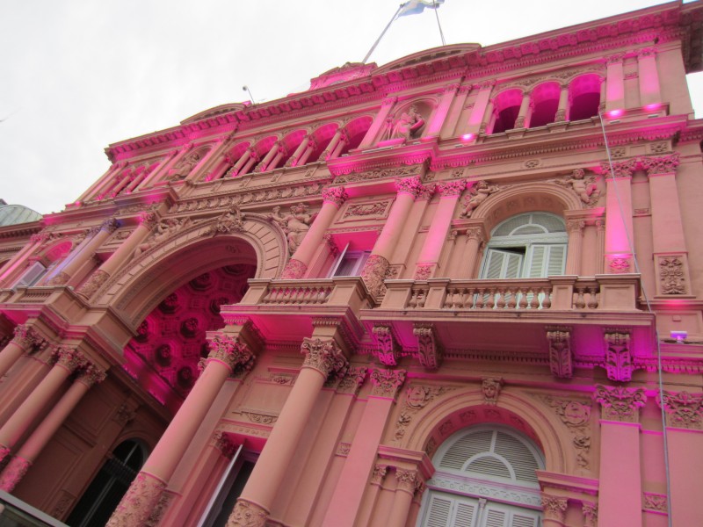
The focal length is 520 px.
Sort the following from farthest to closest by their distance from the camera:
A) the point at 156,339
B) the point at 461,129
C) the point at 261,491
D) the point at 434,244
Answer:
the point at 156,339 → the point at 461,129 → the point at 434,244 → the point at 261,491

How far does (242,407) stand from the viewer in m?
12.3

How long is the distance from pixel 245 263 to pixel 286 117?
8.18m

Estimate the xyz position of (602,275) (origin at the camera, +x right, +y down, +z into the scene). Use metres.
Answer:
(4.51, 0.21, 9.27)

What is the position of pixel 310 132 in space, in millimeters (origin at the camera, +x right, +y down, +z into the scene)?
(-1741, -5598, 21969)

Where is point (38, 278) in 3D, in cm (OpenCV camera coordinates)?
(-1387, 68, 2283)

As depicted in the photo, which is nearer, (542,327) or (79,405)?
(542,327)

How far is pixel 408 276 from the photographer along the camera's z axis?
1288cm

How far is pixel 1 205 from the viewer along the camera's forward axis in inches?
1742

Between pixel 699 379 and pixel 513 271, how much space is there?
4824 mm

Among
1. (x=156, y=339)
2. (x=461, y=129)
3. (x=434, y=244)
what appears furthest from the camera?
(x=156, y=339)

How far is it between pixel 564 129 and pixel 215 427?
12.3 metres

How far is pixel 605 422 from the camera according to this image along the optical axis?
337 inches

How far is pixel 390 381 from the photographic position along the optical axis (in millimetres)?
10844

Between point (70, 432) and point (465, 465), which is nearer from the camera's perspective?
point (465, 465)

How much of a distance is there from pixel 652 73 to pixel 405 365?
37.6 feet

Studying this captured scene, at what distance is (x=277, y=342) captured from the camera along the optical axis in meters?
13.2

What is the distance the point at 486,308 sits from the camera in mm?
9891

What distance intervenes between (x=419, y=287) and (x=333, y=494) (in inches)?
177

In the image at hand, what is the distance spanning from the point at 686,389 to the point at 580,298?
217 centimetres

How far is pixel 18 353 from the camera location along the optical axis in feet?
53.1

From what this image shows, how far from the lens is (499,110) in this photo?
17797mm

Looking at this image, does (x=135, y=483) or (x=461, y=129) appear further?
(x=461, y=129)
